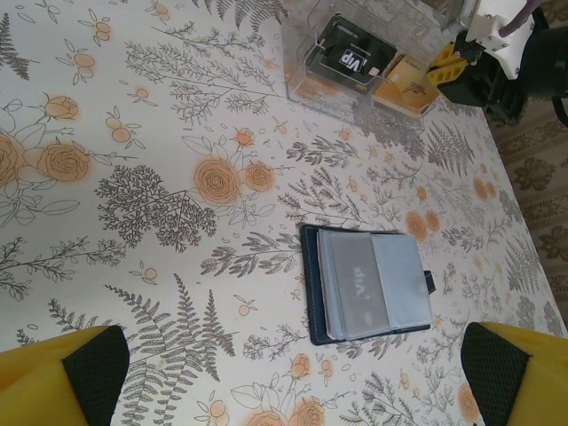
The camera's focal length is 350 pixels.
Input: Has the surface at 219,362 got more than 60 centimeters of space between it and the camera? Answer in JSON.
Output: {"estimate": false}
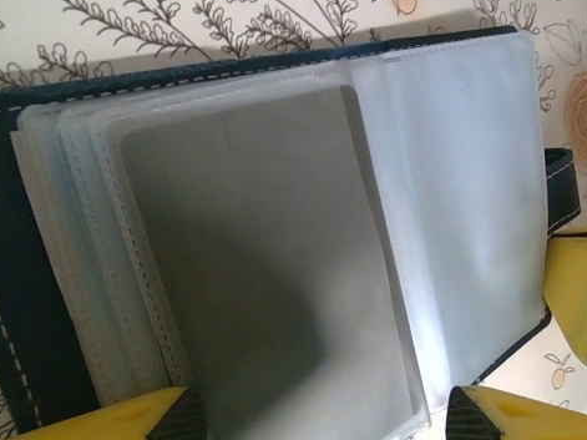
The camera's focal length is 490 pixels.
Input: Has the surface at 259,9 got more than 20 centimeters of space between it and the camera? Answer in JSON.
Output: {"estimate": false}
